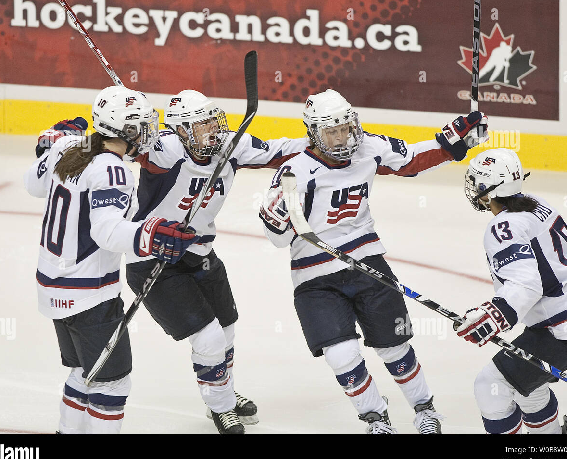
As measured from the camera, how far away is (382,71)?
1551 centimetres

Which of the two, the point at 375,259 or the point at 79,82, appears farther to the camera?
the point at 79,82

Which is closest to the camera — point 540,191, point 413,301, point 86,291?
point 86,291

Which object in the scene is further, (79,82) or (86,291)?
(79,82)

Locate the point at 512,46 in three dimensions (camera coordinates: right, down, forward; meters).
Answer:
(1.74, -1.39, 14.86)

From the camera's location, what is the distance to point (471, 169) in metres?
7.02

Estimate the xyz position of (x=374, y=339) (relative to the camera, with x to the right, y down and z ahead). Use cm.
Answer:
(35, 42, 743)

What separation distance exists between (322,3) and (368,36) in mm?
449

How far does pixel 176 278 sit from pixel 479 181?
4.40ft

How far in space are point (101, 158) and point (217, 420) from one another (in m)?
1.80

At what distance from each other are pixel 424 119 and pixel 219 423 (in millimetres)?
7914

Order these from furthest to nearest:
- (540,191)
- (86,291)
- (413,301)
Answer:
(540,191), (413,301), (86,291)

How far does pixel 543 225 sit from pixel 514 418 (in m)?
0.70

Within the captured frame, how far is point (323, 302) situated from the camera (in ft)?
24.0

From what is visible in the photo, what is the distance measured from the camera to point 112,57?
16.2 m

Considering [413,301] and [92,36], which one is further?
[92,36]

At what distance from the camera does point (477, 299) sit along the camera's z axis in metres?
10.6

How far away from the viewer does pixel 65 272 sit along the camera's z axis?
6.49m

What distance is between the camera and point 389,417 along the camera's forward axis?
26.4 ft

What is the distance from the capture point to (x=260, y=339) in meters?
9.76

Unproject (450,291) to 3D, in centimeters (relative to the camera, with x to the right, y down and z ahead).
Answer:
(93, 34, 1086)

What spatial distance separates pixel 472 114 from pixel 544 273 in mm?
1133

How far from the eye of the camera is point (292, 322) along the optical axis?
1022 cm
